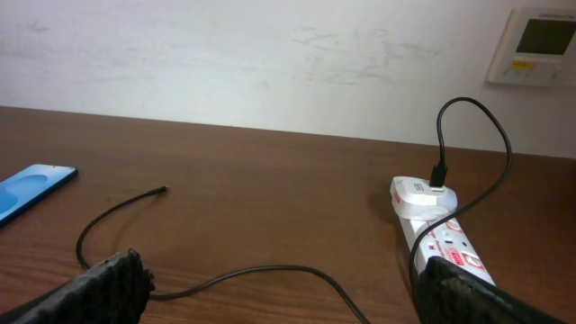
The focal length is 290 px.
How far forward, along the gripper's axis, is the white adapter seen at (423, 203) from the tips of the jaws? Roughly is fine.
That'd be 0.22 metres.
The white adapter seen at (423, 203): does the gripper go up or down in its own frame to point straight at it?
It's down.
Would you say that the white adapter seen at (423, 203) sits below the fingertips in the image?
No.
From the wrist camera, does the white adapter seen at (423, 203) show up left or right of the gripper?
Confirmed: right.
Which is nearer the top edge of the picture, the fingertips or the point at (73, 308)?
The fingertips are closer to the top edge than the point at (73, 308).
